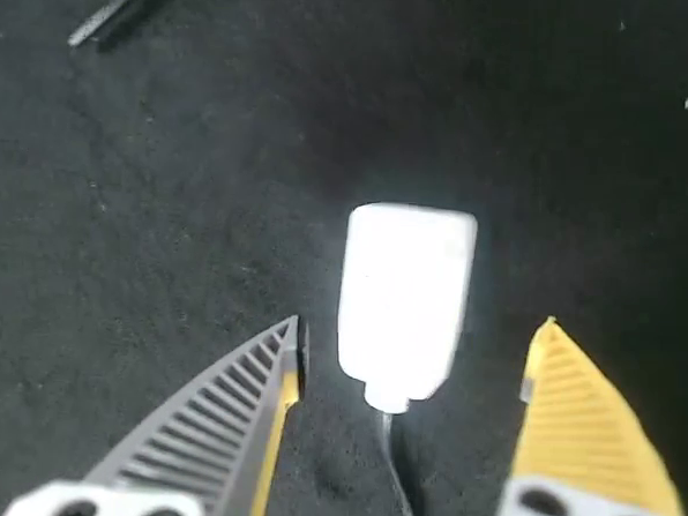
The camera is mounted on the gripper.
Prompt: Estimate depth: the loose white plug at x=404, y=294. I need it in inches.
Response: 4.9

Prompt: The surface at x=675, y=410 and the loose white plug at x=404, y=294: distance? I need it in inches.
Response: 3.9

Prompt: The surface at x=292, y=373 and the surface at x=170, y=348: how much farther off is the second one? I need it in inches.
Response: 2.4

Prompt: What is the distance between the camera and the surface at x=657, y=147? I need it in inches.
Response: 5.6

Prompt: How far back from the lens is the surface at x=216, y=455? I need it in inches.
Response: 3.4

